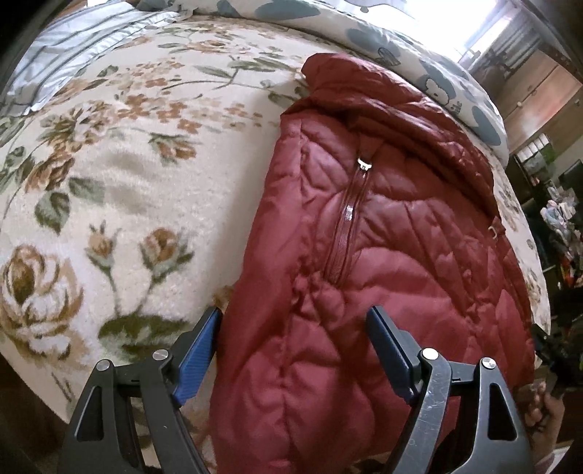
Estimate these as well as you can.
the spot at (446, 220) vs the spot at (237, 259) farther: the spot at (446, 220)
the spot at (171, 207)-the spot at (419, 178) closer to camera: the spot at (171, 207)
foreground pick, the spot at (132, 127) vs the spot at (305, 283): the spot at (305, 283)
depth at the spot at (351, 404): 10 centimeters
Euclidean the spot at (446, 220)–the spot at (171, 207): 28 centimeters
